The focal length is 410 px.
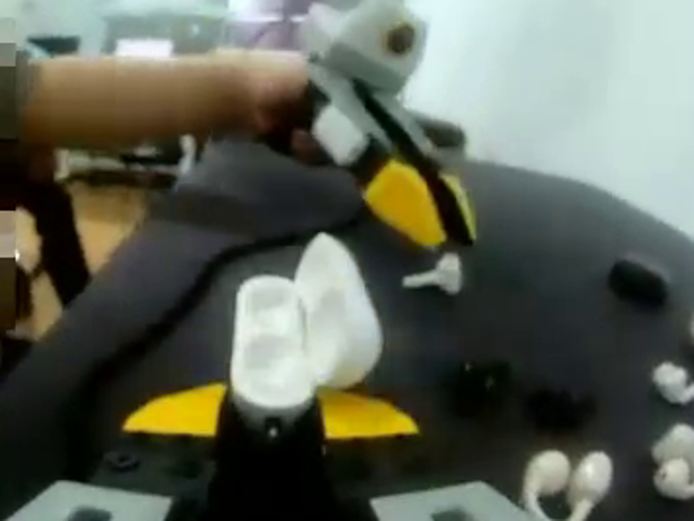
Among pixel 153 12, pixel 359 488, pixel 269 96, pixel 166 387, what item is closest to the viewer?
pixel 359 488

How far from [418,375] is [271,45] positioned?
72.7cm

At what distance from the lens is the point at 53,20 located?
5.979 ft

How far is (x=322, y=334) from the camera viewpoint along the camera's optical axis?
101 millimetres

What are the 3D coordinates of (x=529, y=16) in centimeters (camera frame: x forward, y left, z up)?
(88.5, -51.8, 60.9)

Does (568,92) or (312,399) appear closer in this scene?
(312,399)

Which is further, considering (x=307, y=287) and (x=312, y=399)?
(x=307, y=287)

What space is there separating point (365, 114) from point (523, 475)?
0.201 meters

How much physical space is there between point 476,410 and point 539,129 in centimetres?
96.6

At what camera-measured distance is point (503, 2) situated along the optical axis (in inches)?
38.87

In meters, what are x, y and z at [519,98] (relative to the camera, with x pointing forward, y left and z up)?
(0.992, -0.484, 0.412)

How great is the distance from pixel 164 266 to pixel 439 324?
5.36 inches

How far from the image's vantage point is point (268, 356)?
0.101 meters

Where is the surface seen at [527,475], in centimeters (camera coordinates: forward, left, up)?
(10.5, -5.7, -6.6)

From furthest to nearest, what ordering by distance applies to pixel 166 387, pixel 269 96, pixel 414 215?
1. pixel 269 96
2. pixel 414 215
3. pixel 166 387

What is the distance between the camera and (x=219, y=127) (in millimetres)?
293

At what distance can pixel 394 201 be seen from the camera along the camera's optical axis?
21.3cm

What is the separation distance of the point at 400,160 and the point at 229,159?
0.868 ft

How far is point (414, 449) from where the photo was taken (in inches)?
3.15

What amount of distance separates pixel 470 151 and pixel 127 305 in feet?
4.280

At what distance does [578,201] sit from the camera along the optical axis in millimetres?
535

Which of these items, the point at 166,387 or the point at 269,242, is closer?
the point at 166,387

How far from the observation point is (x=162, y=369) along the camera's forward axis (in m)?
0.128
